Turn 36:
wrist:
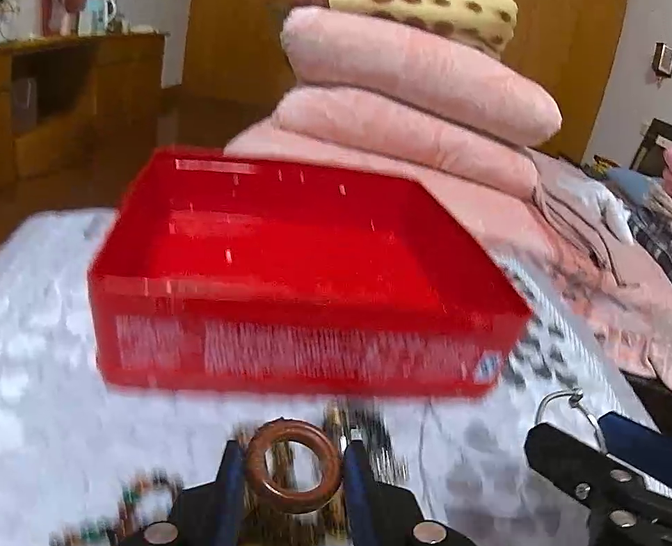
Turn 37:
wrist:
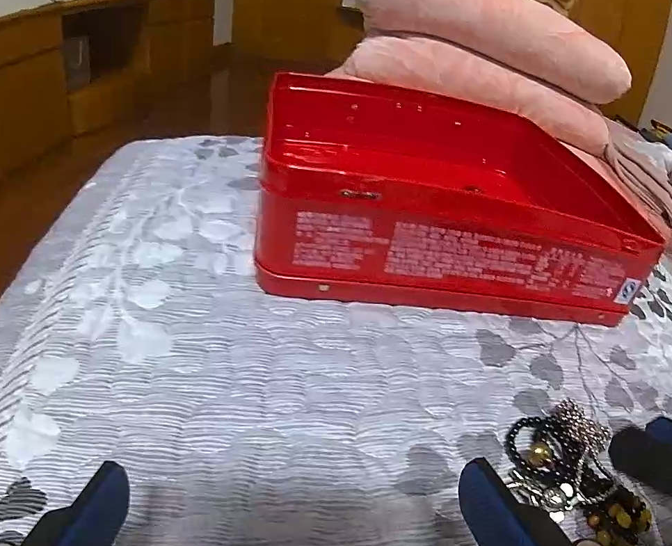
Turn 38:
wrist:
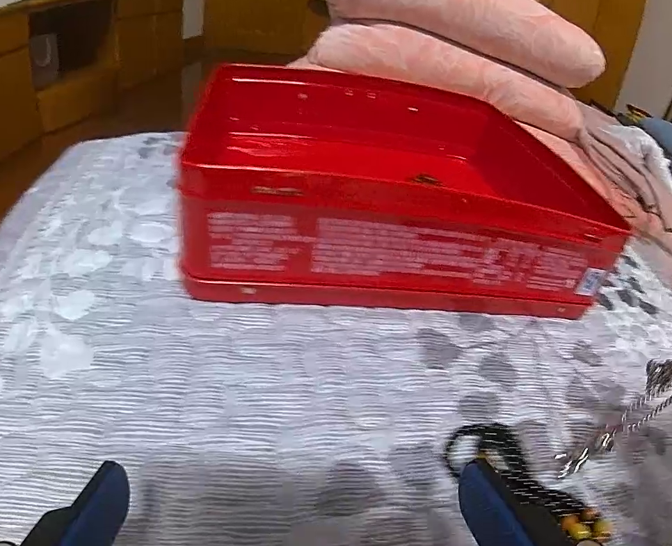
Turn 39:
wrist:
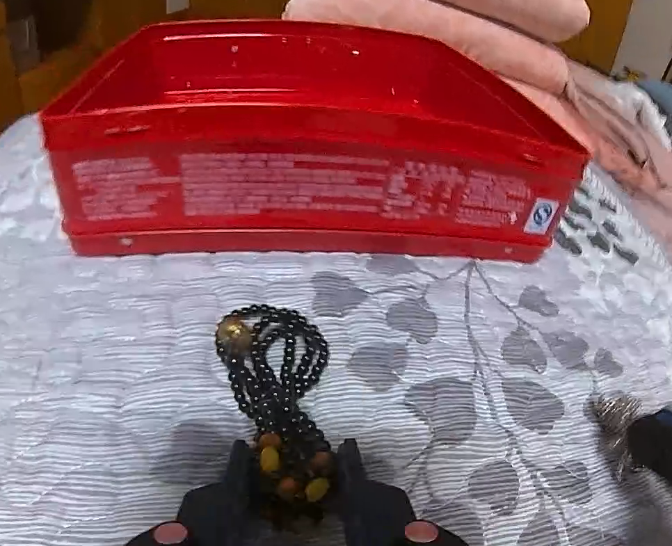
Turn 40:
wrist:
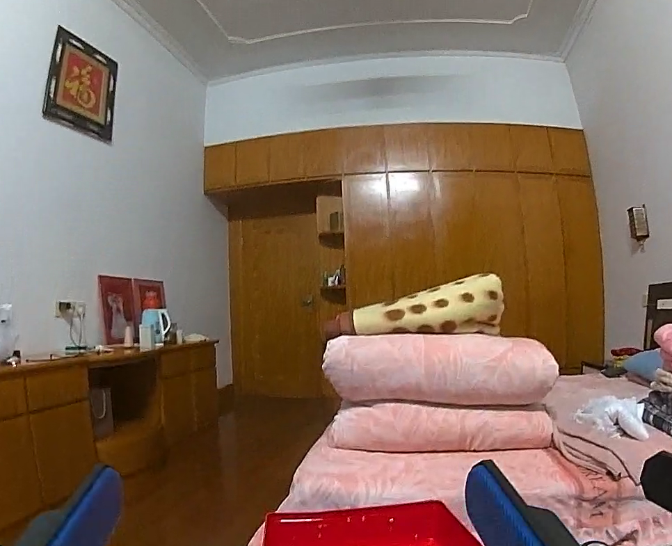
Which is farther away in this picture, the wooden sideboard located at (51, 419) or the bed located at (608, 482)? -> wooden sideboard
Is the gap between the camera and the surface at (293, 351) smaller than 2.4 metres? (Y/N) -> N
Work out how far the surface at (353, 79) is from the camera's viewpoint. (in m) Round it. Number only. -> 3.81
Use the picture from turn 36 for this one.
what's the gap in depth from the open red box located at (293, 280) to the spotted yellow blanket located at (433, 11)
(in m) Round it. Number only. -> 0.49
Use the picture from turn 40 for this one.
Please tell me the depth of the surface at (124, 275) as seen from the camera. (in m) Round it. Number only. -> 2.64
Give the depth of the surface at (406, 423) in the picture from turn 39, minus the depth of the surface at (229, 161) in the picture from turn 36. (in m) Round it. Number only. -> -0.24
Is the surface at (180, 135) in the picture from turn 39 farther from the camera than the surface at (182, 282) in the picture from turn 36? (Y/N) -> N
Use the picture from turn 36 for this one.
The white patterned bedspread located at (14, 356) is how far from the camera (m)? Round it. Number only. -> 0.20
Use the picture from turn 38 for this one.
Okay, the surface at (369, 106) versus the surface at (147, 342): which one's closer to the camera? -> surface at (147, 342)
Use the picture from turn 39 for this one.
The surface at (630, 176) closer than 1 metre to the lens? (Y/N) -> Y
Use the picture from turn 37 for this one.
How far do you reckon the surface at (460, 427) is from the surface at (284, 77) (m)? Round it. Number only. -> 0.31
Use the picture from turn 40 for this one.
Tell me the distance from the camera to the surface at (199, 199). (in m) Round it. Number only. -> 3.78
